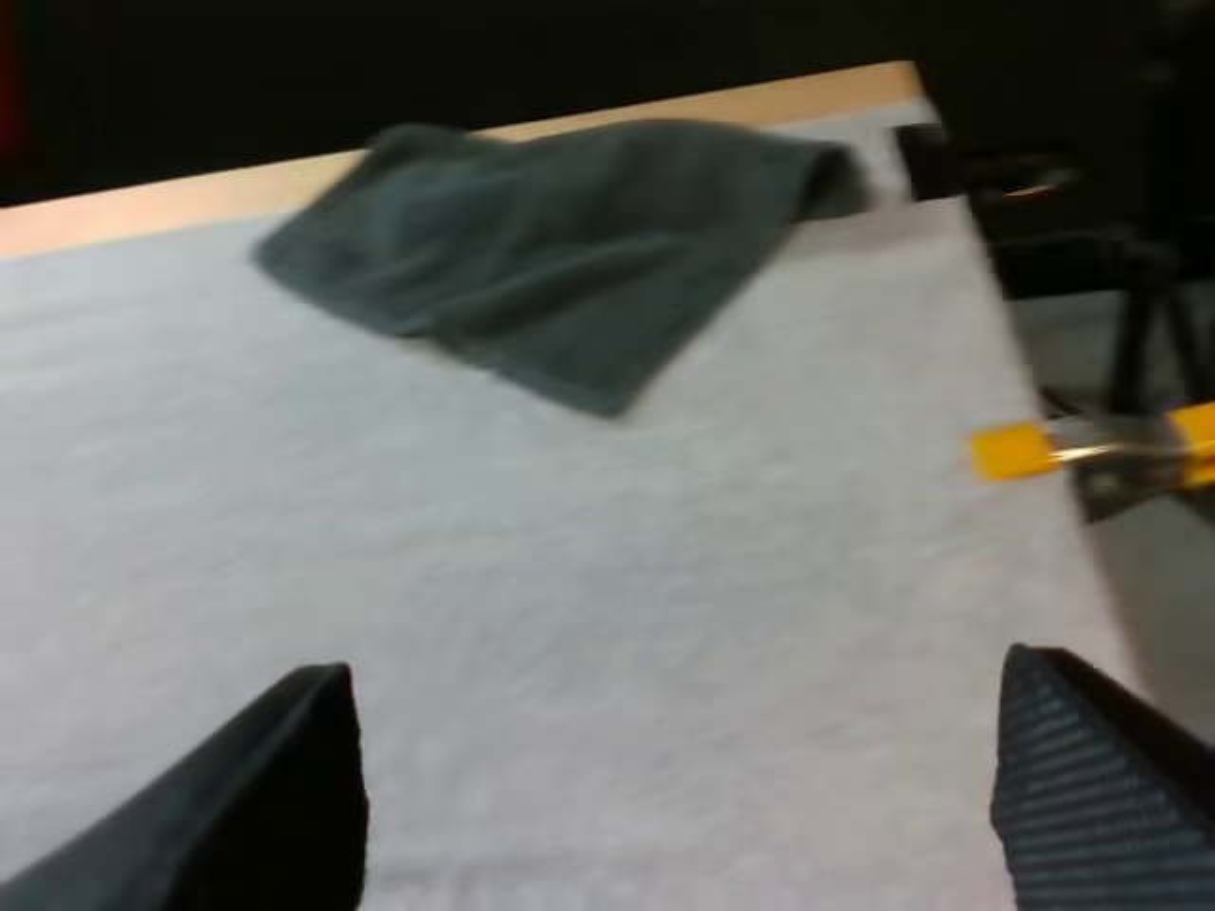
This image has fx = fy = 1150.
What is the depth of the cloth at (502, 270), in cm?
71.2
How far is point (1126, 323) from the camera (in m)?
1.164
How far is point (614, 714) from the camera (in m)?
0.499
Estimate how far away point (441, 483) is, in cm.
59.7
